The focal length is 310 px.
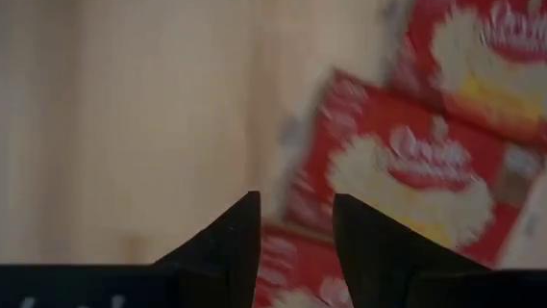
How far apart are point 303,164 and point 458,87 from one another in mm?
124

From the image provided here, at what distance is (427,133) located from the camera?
21.6 cm

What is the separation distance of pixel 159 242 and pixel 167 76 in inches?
4.35

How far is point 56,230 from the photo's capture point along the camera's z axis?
0.201 metres

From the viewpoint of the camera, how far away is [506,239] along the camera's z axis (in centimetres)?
22.5

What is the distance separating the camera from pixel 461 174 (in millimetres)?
216

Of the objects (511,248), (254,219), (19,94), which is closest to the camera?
(254,219)

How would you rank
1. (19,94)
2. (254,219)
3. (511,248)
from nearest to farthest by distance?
(254,219) → (19,94) → (511,248)

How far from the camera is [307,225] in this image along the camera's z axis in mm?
211

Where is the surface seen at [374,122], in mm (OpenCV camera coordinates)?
(69, -21, 213)

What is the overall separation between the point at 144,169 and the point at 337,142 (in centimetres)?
13.1

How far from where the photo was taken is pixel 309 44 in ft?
0.709

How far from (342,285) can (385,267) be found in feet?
0.498

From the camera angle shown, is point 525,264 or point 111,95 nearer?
point 111,95

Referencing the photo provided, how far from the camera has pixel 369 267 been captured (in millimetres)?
76

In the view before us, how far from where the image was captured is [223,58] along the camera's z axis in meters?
0.210

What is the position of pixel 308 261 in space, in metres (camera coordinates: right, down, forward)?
(0.023, 0.071, 0.205)

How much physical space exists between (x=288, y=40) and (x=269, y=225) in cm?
12.7

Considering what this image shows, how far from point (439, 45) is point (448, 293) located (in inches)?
8.62

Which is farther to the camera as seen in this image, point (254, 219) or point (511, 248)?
point (511, 248)

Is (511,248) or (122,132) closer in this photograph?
(122,132)

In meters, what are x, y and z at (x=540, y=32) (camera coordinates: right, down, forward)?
(0.194, -0.088, 0.224)

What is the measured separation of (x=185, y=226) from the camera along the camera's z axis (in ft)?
0.684
